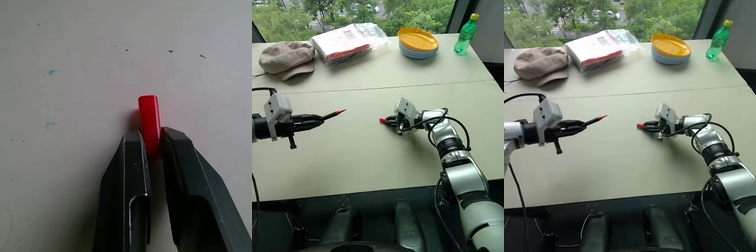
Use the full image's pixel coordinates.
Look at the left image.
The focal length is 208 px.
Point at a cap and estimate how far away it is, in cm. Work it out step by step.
Pixel: (149, 122)
Edge pixels: (148, 95), (153, 159)
Span in the image = sqrt((153 - 148)^2 + (159 - 95)^2) = 64 px
Physical span: about 3.1 cm
Depth = focal length * physical span / span in the image = 208 * 3.1 / 64 = 10.1 cm
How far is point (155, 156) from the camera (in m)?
0.095
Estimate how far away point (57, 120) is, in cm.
11.3
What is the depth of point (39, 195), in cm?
9.3
